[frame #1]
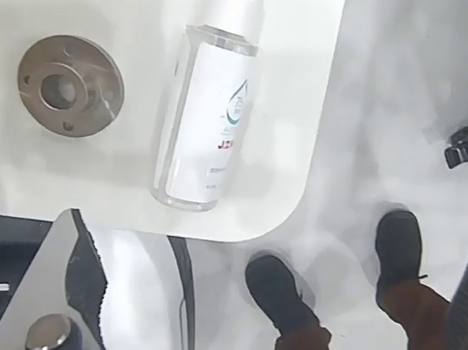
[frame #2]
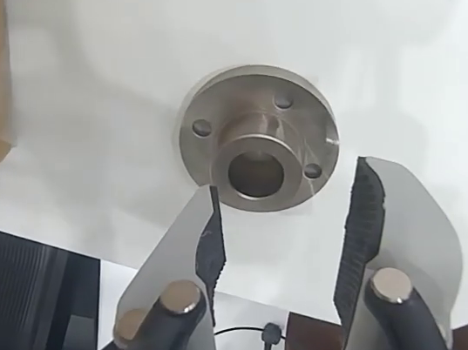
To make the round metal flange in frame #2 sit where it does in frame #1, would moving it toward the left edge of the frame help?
yes

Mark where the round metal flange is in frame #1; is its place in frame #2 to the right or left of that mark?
right

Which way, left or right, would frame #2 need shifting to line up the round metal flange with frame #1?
left

